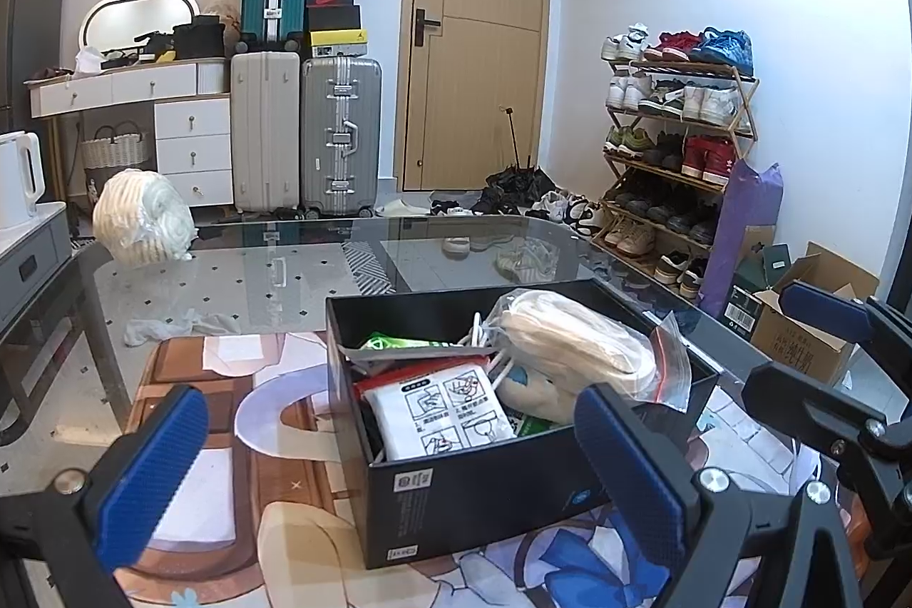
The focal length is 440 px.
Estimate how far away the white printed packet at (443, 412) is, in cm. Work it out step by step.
Actual size ≈ 4.9 cm
Opposite edges: (379, 429), (498, 398)
Size in the image = √((498 − 379)² + (429 − 398)²) = 123 px
Distance from the camera = focal length × actual size ÷ size in the image = 440 × 4.9 ÷ 123 = 17.5 cm
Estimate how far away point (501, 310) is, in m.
0.214
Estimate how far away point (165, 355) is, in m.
0.285
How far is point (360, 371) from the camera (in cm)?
18.3
